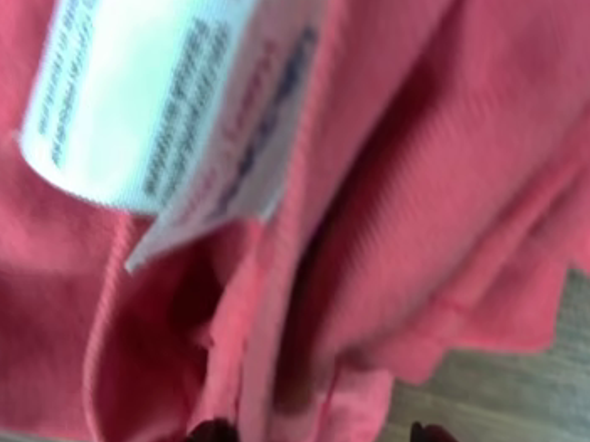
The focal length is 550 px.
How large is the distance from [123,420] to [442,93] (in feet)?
0.333

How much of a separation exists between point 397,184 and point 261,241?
34 mm

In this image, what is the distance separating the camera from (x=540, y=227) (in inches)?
4.37

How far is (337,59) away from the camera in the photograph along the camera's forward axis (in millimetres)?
91

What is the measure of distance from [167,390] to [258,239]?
0.147 ft

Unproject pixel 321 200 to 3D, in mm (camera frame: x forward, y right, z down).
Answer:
(102, 5, -4)

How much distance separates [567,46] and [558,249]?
4.2cm

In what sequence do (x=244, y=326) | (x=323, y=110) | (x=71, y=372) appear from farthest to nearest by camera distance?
(x=71, y=372)
(x=244, y=326)
(x=323, y=110)

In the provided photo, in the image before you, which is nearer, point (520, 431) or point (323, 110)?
point (323, 110)

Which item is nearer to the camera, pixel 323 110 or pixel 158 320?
pixel 323 110

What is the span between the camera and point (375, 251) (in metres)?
0.105

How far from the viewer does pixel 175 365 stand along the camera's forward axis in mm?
132

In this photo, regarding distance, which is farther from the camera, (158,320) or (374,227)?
(158,320)

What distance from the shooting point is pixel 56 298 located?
0.141 meters

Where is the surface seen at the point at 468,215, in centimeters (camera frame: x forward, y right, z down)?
(10.3, 3.3, -0.1)

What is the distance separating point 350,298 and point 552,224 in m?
0.045

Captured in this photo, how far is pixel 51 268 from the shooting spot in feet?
0.448

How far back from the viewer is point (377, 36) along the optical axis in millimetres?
93

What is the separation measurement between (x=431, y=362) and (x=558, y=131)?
61 mm

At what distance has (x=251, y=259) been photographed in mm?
121

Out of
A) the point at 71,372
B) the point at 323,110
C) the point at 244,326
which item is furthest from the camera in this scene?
the point at 71,372

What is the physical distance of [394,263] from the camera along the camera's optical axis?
105mm

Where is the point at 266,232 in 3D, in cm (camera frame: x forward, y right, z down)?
(11.8, -0.6, 0.3)
